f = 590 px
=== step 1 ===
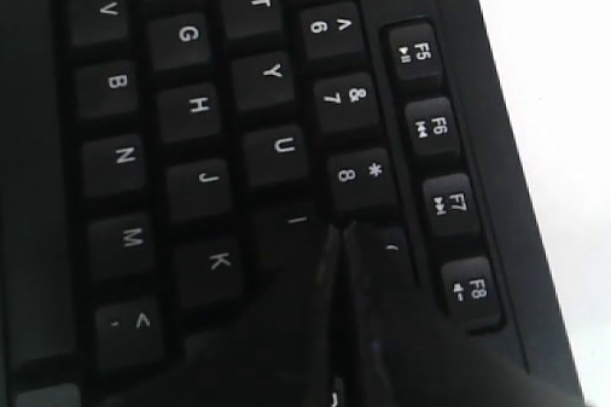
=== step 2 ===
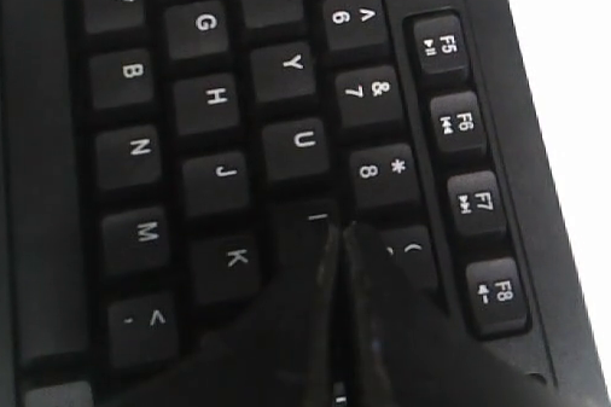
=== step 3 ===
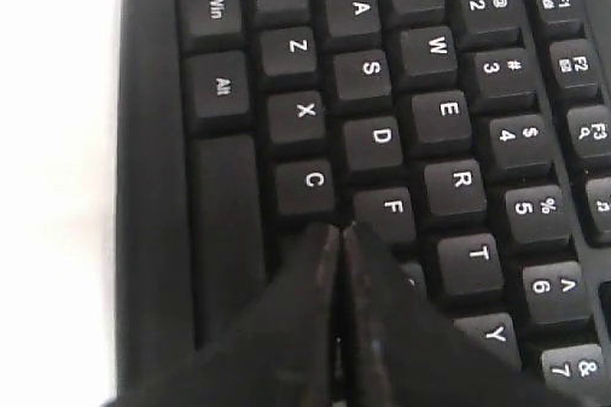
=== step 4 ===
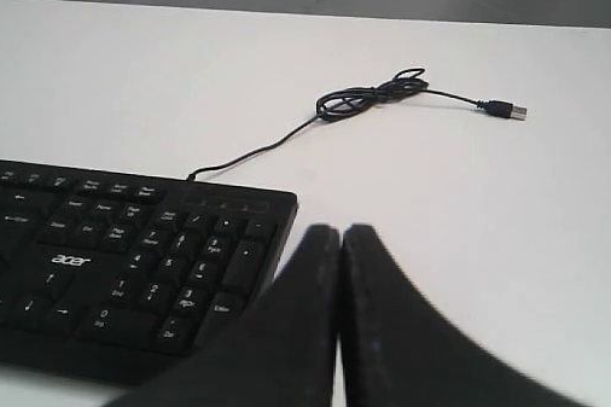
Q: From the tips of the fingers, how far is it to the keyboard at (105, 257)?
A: It's 0.224m.
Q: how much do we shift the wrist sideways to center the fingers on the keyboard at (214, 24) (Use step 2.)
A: Something like 0.030m left.
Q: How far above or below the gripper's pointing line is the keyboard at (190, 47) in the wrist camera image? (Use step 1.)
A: About 0.041m up.
